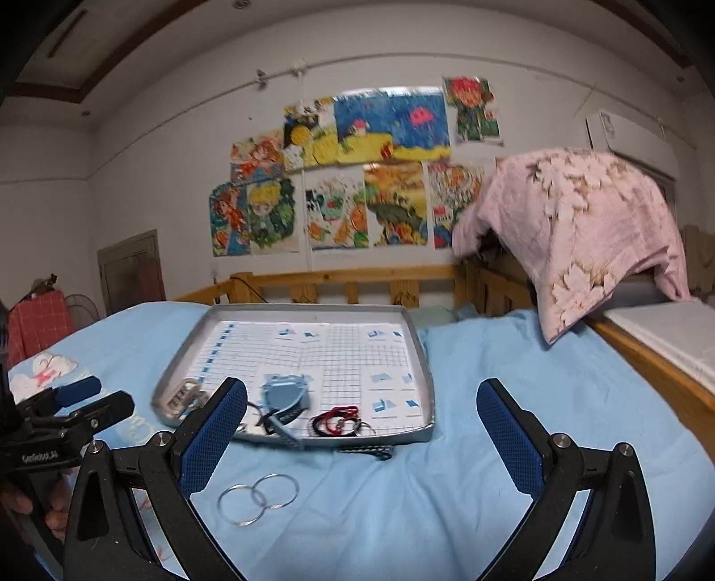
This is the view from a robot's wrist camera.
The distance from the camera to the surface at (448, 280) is 114 centimetres.
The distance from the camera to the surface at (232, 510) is 17 centimetres.
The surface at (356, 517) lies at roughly 17 centimetres from the camera.
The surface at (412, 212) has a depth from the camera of 112 centimetres.
